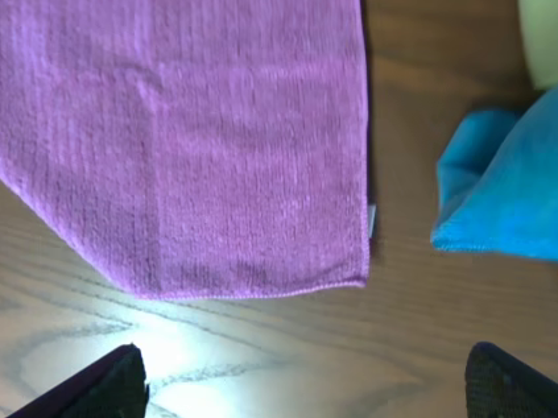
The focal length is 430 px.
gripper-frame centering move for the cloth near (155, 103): left: 9.4 centimeters; up: 2.5 centimeters
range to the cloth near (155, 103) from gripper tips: 23.0 centimeters
